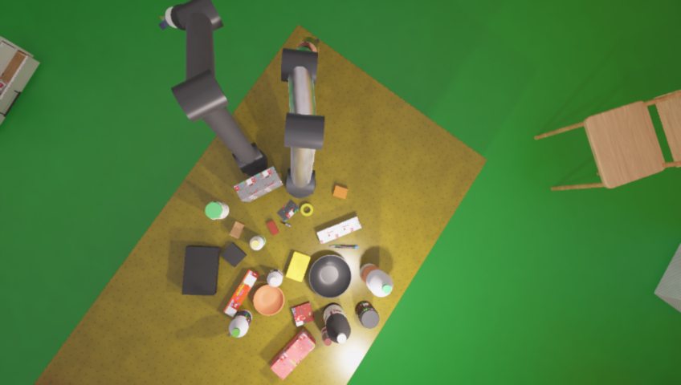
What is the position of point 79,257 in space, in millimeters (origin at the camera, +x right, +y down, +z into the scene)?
(-1567, 388, 2101)

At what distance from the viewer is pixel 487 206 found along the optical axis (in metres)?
2.425

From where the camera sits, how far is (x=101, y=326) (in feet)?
4.621

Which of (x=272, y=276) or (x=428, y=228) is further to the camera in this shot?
(x=428, y=228)

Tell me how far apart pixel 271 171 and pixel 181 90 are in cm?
54.7

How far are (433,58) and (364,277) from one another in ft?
5.629

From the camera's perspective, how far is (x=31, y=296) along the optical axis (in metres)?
2.060

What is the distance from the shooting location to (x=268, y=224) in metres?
1.488

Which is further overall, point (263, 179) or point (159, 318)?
point (159, 318)

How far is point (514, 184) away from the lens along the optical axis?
2.456m

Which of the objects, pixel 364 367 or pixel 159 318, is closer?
pixel 159 318

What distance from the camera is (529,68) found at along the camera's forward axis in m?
2.513

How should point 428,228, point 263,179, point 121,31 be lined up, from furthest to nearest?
1. point 121,31
2. point 428,228
3. point 263,179

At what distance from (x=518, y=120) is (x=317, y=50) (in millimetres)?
1847

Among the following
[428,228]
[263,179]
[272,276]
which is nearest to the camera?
[263,179]

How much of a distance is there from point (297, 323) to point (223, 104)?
99.7 cm

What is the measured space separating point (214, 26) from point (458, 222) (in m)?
1.948

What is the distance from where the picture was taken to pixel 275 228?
4.892 feet

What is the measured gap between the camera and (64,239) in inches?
82.52

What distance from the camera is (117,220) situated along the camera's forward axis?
7.009 feet

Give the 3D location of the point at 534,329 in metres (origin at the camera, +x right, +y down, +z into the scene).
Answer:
(1.340, 0.946, 2.422)

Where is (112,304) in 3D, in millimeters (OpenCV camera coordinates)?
(-924, 453, 1417)

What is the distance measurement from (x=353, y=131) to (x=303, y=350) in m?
0.954
